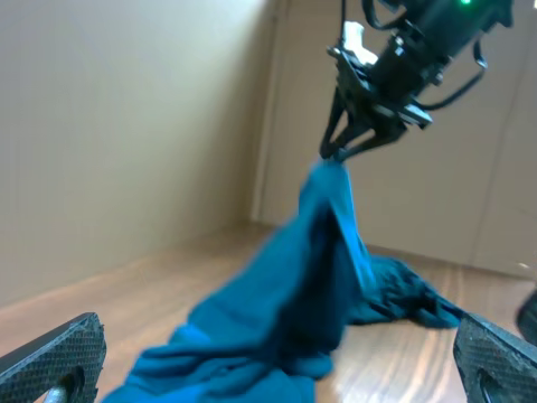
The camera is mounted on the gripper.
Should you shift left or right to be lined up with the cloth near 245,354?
left

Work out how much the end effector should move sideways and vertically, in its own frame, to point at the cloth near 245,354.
4cm left and 25cm down

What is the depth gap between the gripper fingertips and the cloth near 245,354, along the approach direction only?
21cm

